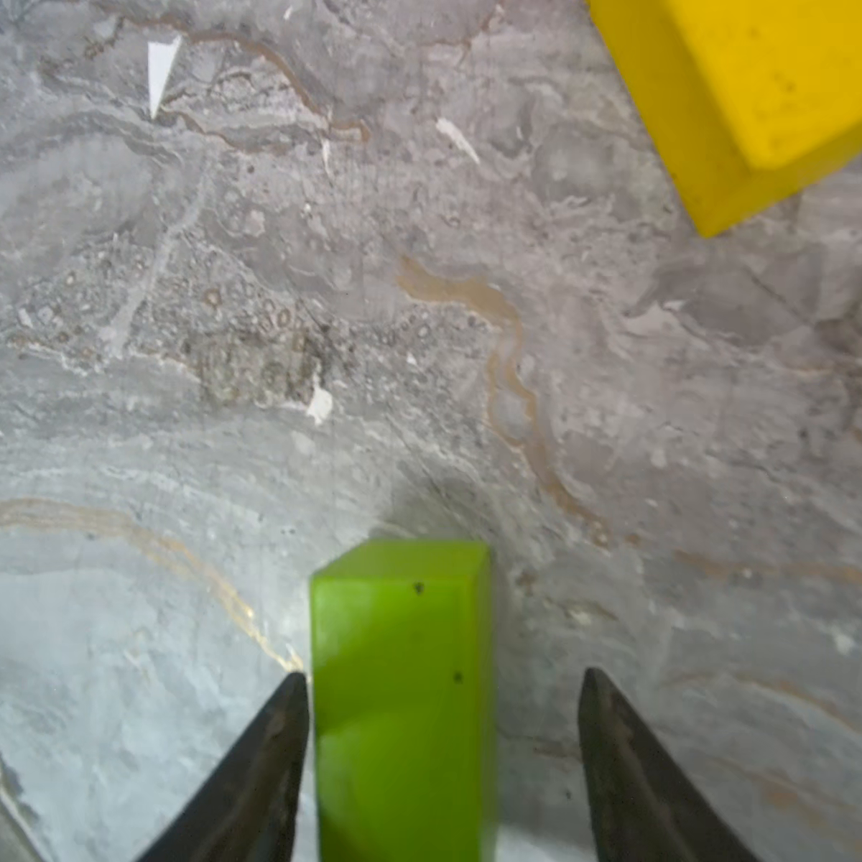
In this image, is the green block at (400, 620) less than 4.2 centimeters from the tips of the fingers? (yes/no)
Yes.
